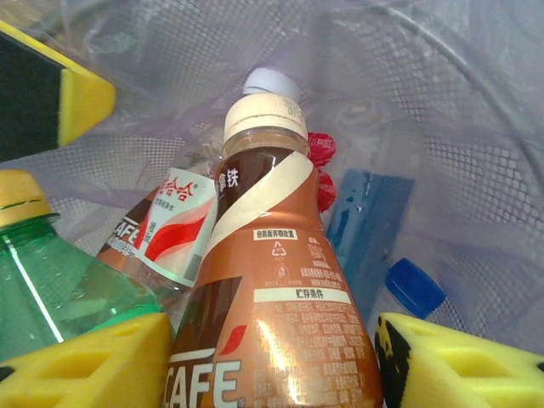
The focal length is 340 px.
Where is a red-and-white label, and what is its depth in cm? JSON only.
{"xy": [171, 244], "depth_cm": 15.0}
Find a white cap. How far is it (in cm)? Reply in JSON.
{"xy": [259, 110], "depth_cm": 11.5}
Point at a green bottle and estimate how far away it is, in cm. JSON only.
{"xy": [59, 293], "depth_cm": 9.4}
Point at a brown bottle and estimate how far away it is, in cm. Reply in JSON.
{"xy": [273, 335], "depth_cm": 7.4}
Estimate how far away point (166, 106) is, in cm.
18.5
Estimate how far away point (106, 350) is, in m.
0.07
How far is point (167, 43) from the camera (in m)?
0.16
